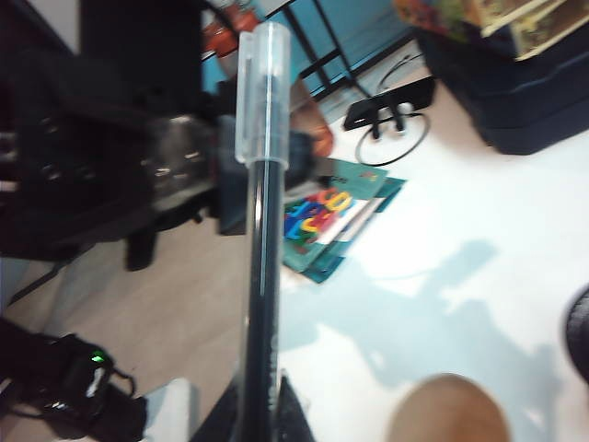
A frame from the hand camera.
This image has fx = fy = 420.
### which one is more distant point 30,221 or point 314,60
point 314,60

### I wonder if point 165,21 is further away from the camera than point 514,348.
No.

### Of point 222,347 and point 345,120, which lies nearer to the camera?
point 345,120

